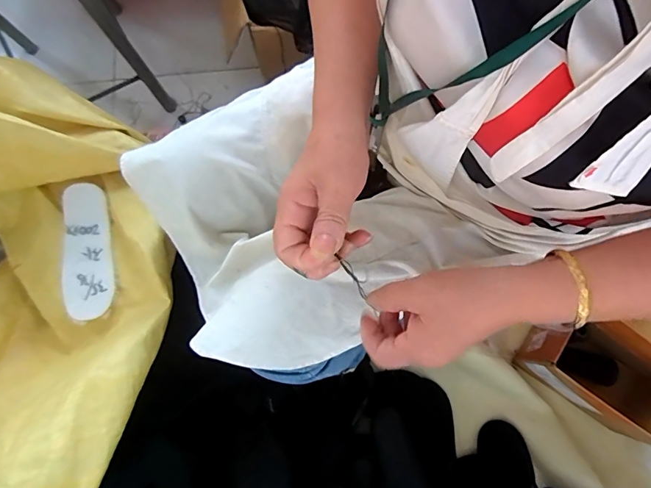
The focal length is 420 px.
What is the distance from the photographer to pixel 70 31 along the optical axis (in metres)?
1.152

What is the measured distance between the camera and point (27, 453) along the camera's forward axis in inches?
19.58

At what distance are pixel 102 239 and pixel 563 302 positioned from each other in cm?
61.8

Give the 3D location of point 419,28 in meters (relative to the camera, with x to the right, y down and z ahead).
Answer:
(0.061, -0.139, 0.266)

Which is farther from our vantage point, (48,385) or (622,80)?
(48,385)

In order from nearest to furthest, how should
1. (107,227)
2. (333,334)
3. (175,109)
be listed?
(333,334) → (107,227) → (175,109)

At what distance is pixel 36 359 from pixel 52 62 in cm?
81.5

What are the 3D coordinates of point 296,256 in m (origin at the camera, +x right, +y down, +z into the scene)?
(-0.021, 0.009, 0.309)

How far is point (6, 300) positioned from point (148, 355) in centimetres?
32.6

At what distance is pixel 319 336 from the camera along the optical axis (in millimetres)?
418

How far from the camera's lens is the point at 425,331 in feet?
1.028

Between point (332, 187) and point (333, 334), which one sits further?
point (333, 334)

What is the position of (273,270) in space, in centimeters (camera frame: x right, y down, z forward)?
(-5.4, 2.7, 44.5)

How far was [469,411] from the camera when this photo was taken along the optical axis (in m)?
0.808

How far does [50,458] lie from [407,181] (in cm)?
50.1

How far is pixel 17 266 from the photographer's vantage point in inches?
26.33

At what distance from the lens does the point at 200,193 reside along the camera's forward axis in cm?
47.2

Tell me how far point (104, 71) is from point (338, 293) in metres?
1.198

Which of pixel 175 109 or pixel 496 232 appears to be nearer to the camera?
pixel 496 232

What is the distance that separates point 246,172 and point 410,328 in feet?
0.861

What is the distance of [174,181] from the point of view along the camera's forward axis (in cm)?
47.5

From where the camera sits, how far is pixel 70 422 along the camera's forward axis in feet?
1.656

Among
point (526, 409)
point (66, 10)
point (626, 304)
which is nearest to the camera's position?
point (626, 304)
